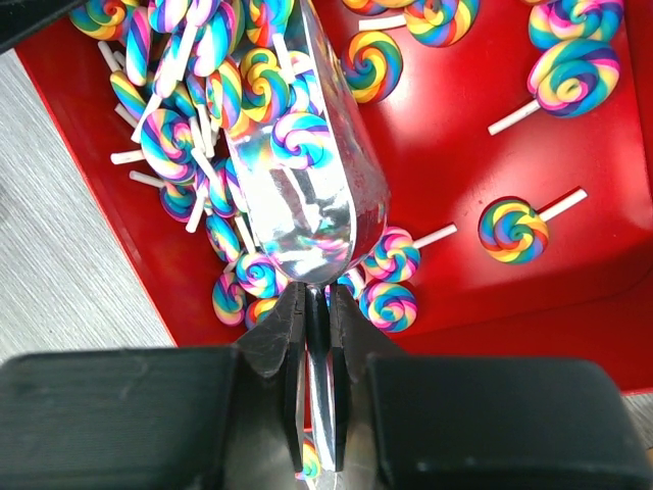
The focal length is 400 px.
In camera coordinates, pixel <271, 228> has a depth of one hundred forty-one millimetres.
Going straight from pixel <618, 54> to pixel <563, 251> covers seventy-five millimetres.
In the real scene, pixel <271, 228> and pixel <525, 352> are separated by one hundred seventeen millimetres, point to point.
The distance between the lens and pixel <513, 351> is one hundred sixty-eight millimetres.
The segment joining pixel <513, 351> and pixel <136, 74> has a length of one hundred ninety-three millimetres.
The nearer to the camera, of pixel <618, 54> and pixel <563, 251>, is pixel <618, 54>.
